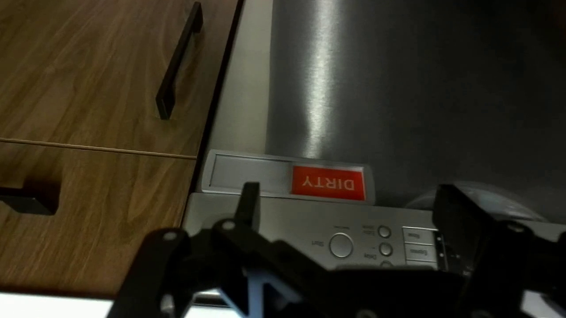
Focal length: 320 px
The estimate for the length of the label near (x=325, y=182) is 7.4cm.
